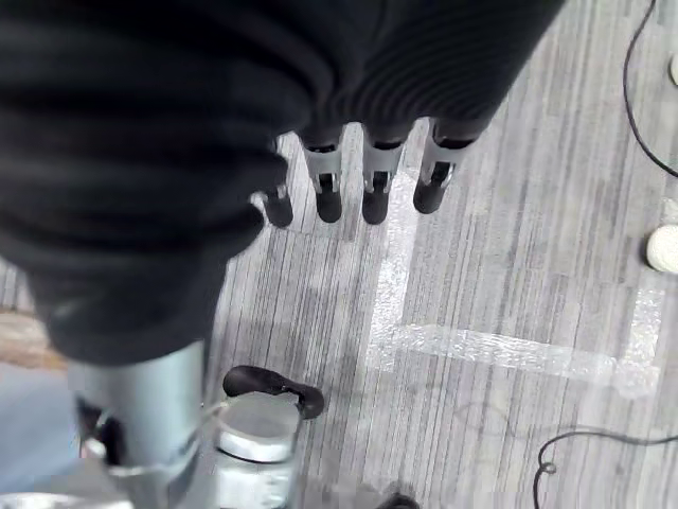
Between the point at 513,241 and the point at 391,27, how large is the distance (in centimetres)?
67.5

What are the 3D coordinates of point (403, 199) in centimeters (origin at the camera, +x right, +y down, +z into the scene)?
(15.5, -13.8, 65.0)

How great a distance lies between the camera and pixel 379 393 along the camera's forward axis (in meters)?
0.644

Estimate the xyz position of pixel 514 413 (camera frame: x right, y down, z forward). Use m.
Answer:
(0.346, 0.256, 0.612)

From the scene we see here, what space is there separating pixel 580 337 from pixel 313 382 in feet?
1.638

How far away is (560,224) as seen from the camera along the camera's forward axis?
0.637 metres

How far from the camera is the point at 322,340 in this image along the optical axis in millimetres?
652

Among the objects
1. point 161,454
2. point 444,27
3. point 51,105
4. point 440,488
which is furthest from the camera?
point 440,488

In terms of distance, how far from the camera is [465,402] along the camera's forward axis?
0.631 metres

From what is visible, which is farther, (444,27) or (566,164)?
(566,164)

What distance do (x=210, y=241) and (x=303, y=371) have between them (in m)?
0.624

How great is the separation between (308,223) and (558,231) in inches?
18.60

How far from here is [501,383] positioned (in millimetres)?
618

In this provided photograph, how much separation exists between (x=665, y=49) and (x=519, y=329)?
0.613 m

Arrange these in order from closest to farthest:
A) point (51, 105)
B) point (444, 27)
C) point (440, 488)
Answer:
point (51, 105) < point (444, 27) < point (440, 488)

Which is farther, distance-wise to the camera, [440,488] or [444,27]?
[440,488]

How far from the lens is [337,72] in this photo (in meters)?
0.065

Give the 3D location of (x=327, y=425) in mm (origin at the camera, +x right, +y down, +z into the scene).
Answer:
(9, 296, 648)

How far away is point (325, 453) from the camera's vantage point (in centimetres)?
64.6

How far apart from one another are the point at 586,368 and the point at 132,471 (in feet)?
2.459

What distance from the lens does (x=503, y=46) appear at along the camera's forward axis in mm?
68

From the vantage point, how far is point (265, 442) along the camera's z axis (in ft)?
0.917

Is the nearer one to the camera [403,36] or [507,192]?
[403,36]
